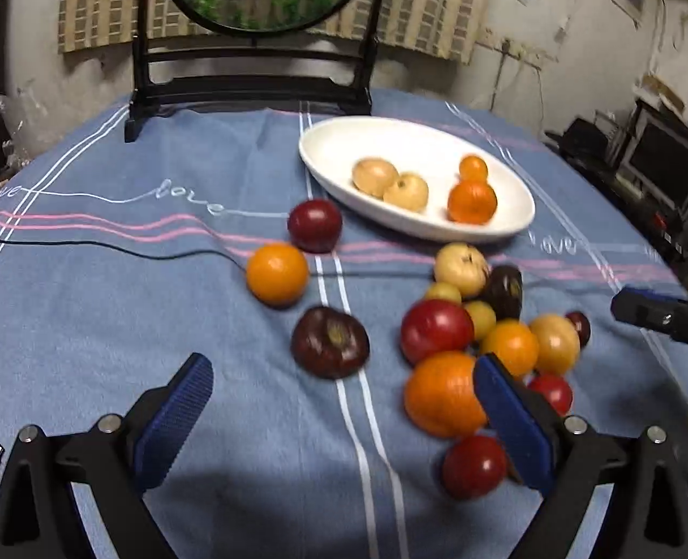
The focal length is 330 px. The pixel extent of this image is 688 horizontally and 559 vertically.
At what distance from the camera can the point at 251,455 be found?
0.133m

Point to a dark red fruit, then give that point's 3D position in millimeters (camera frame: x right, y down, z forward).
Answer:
(315, 224), at (-20, -37, 225)

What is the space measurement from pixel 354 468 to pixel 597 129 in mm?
1438

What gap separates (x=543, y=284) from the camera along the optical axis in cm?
25.7

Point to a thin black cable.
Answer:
(100, 243)

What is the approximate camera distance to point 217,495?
4.52 inches

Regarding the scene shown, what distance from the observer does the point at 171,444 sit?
75 mm

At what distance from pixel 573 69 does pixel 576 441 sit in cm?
160.1

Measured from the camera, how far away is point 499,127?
22.36 inches

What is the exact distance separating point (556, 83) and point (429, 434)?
4.996 ft

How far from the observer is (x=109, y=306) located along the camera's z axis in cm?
16.8

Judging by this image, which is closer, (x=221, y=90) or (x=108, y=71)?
(x=221, y=90)

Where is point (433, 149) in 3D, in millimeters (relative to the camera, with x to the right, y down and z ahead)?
(118, -169, 400)

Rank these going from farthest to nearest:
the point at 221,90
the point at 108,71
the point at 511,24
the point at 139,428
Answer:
the point at 511,24 → the point at 108,71 → the point at 221,90 → the point at 139,428

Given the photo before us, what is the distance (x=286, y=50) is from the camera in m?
0.383

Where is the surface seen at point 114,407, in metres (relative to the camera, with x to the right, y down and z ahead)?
(-0.115, 0.067, 0.129)

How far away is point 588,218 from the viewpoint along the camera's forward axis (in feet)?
1.200

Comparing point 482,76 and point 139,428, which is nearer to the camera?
point 139,428

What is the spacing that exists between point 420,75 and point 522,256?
3.316 ft

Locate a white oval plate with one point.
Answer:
[396,138]
